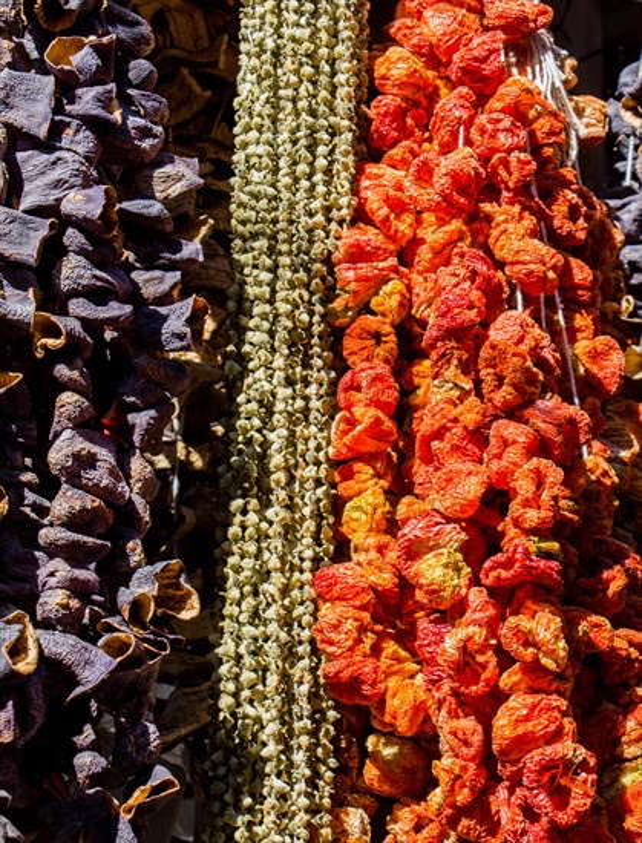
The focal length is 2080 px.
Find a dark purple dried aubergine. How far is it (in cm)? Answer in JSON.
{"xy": [89, 465], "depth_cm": 131.6}
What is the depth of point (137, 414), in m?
1.37
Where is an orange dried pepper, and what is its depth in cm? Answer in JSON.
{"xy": [530, 725], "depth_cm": 139.5}
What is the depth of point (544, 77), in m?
1.64
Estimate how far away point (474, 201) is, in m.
1.55
